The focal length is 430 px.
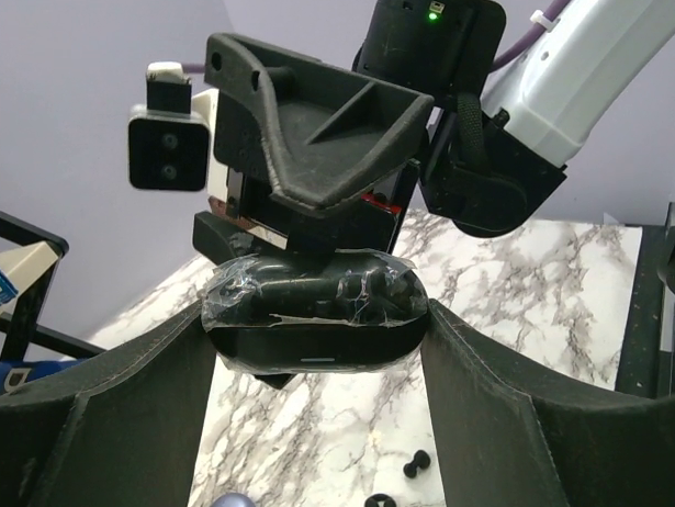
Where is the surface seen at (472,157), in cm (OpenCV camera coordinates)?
(7.6, -5.4, 24.2)

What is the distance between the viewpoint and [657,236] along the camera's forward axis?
0.571 metres

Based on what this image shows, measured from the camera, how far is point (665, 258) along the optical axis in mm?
366

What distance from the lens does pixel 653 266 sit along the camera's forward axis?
1.736 ft

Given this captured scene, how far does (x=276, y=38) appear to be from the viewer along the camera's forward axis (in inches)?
31.64

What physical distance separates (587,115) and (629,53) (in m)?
0.035

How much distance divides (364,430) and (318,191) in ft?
1.239

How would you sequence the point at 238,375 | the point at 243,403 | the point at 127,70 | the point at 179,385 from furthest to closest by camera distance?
the point at 127,70
the point at 238,375
the point at 243,403
the point at 179,385

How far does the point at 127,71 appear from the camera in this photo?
693 mm

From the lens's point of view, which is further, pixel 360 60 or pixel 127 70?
pixel 127 70

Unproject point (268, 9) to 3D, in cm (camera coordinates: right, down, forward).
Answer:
(-12.6, -44.3, 77.6)

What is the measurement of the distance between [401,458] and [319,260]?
341mm

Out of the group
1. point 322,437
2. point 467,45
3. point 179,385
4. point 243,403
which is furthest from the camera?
point 243,403

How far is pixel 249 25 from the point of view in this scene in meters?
0.818

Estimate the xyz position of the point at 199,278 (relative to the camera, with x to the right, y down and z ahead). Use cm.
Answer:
(-24.8, 4.4, 77.0)

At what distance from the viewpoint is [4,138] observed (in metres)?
0.576

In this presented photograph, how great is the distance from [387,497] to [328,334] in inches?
12.23

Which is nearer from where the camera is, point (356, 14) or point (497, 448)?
point (497, 448)

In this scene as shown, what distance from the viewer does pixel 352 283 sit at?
0.116 metres

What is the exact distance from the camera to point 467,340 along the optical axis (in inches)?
4.06

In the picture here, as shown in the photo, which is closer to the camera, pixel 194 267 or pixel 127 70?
pixel 127 70

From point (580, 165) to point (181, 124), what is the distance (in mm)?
614

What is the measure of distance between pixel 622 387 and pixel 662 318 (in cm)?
11.2
